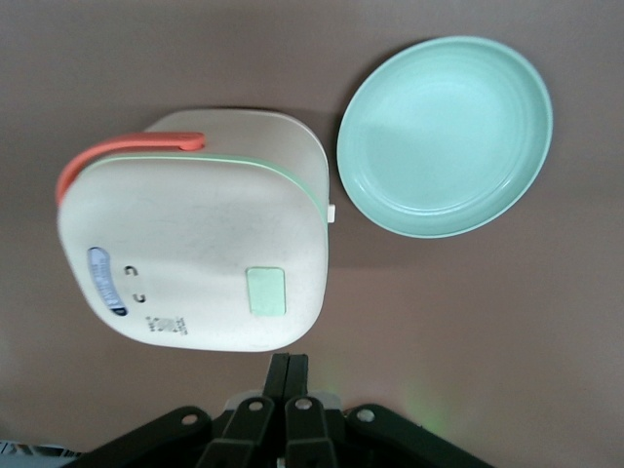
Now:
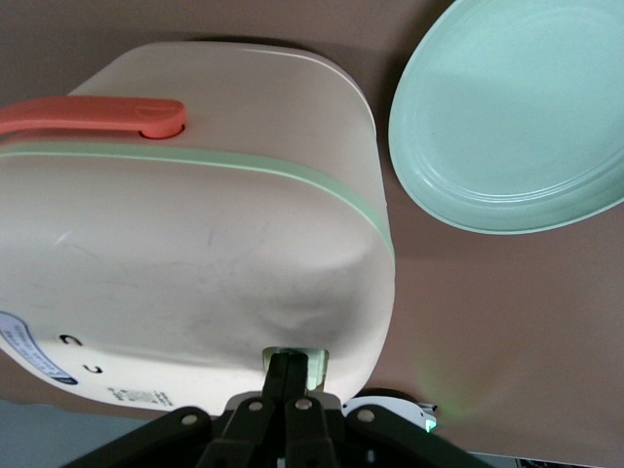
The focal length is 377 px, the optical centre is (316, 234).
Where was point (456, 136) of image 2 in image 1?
[387, 166]
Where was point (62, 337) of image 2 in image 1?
[127, 269]
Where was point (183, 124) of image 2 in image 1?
[203, 144]
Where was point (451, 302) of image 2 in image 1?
[412, 308]
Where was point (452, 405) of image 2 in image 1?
[436, 423]
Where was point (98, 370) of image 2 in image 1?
[143, 299]
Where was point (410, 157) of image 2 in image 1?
[357, 182]
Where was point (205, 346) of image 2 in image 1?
[211, 268]
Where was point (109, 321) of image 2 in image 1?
[157, 250]
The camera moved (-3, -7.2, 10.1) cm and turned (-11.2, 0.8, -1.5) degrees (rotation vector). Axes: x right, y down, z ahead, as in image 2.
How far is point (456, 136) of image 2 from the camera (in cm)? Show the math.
Match in image 1: (387, 166)
Lens distortion: small
Without the rotation = (387, 166) rotated by (11.2, -0.8, 1.5) degrees = (388, 88)
Shift in x = 388 - 456 = -68 px
Pixels from centre = 388 - 316 = 72 px
Depth = (focal length · move right - pixels from centre · move ahead) / shift = (377 · (-3) - 72 · 10.1) / (-68) = (-1131 - 727.2) / (-68) = -1858.2 / (-68) = 27.3 cm
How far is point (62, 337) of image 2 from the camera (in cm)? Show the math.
Match in image 1: (127, 269)
Lens distortion: small
Without the rotation = (127, 269) rotated by (11.2, -0.8, 1.5) degrees = (120, 190)
Shift in y = 190 - 337 = -147 px
Pixels from centre = 190 - 234 = -44 px
Depth = (focal length · move down - pixels from centre · move ahead) / shift = (377 · (-7.2) - (-44) · 10.1) / (-147) = (-2714.4 - (-444.4)) / (-147) = -2270 / (-147) = 15.4 cm
